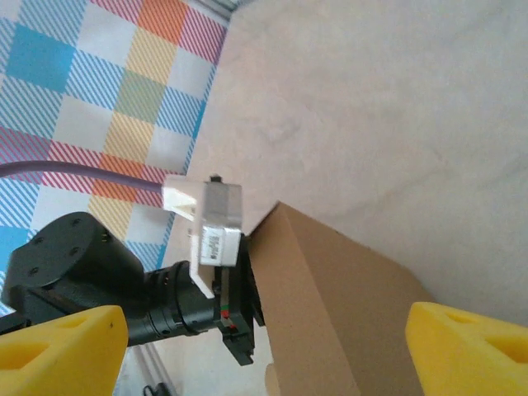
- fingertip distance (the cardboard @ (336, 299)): 2.7 inches
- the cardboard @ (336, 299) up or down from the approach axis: down
